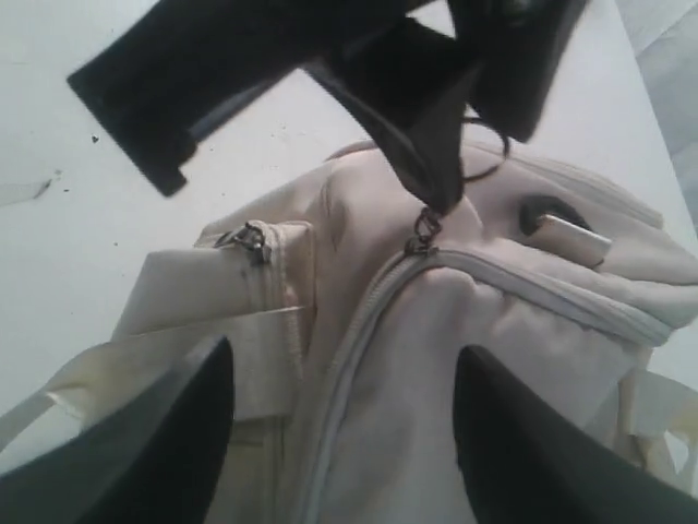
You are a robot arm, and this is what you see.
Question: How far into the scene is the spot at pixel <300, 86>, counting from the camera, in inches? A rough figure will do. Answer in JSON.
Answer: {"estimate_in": 18}

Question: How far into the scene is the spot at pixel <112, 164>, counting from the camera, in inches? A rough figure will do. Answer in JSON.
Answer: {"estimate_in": 14}

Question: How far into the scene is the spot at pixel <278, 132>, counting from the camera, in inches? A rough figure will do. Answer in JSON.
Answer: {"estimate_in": 17}

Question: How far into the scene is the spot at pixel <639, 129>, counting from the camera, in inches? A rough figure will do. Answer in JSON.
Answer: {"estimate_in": 27}

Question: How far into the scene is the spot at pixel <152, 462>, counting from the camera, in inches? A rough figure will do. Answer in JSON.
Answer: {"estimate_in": 3}

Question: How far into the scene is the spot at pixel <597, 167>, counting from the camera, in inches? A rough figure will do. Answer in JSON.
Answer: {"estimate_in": 24}

